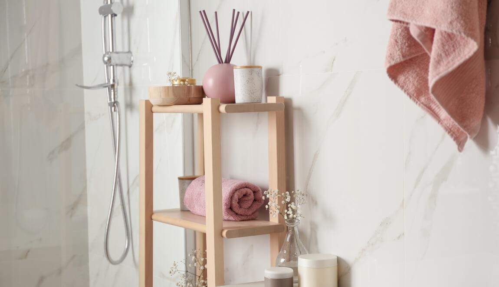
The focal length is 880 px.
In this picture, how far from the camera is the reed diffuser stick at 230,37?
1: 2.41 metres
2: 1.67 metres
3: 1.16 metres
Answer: 1: 2.41 metres
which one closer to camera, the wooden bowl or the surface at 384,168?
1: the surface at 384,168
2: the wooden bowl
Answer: 1: the surface at 384,168
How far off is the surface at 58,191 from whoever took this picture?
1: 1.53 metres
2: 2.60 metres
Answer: 2: 2.60 metres
